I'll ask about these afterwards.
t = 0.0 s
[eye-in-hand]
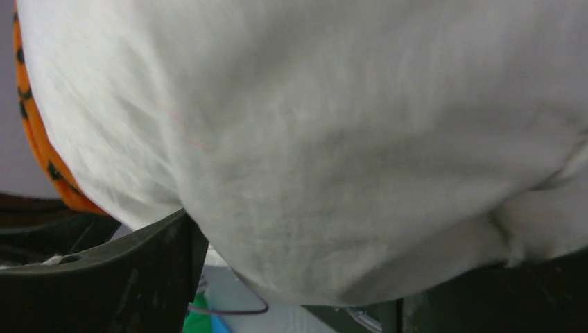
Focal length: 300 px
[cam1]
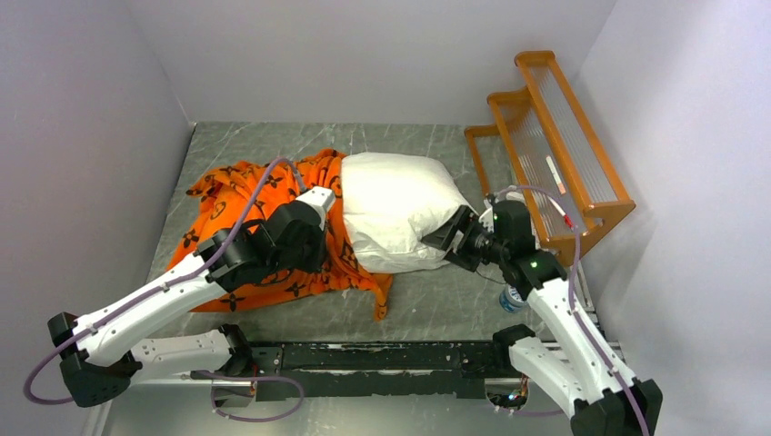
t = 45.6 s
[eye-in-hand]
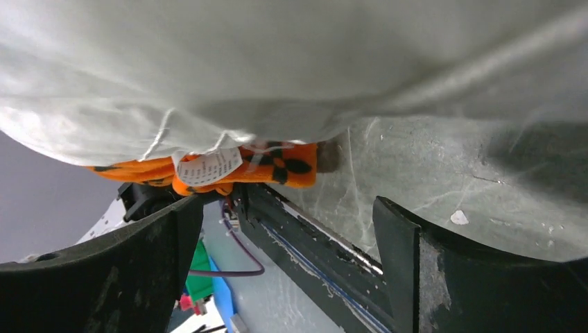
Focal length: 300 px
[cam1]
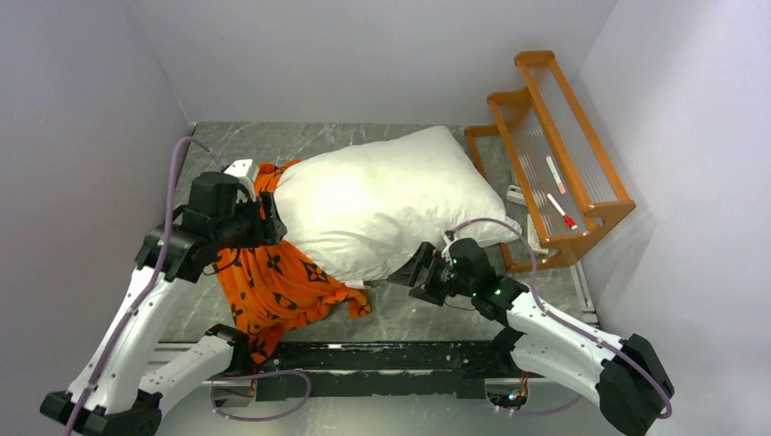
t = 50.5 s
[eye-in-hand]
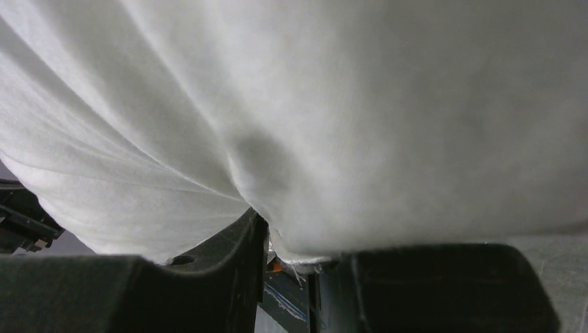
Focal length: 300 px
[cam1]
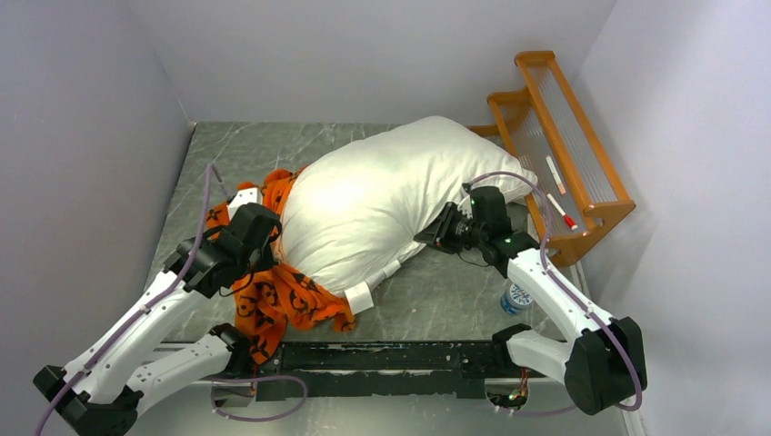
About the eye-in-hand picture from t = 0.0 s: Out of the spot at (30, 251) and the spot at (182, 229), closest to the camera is the spot at (182, 229).
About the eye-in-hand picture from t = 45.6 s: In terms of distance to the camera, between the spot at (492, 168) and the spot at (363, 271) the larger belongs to the spot at (363, 271).
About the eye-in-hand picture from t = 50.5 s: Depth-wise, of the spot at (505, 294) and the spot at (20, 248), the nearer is the spot at (505, 294).
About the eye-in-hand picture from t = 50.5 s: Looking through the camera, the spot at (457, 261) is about 3 cm away.
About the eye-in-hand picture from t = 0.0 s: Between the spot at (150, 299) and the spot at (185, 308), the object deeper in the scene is the spot at (185, 308).
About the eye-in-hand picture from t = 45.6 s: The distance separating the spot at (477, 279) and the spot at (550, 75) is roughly 11 cm.
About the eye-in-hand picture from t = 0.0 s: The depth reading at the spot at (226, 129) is 9 cm.
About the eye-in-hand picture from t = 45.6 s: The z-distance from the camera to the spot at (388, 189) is 21 cm.
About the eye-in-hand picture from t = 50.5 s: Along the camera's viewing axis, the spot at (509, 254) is 3 cm out.
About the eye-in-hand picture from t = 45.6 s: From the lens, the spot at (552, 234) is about 14 cm away.
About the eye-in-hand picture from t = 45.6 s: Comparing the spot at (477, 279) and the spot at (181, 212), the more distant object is the spot at (181, 212).
